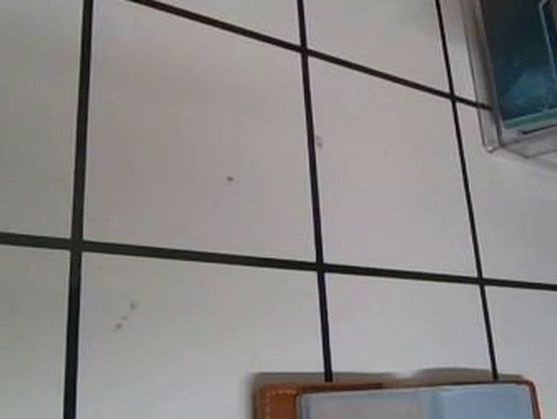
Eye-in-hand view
From where this photo was taken, how far away is the spot at (153,393)? Give it in meters. Digits only.
Answer:
0.215
Could you estimate how far the spot at (64,27) is from the camera? Give it in meters. Digits only.
Answer:
0.232
quick check: the spot at (388,379) or the spot at (409,175) closer to cam?
Answer:
spot at (388,379)
Which one is closer to the lens, the spot at (238,221) or the spot at (5,210), in this image?
Answer:
spot at (5,210)
Depth estimate for the spot at (85,190), please. Give it in meters. Digits only.
Answer:
0.221
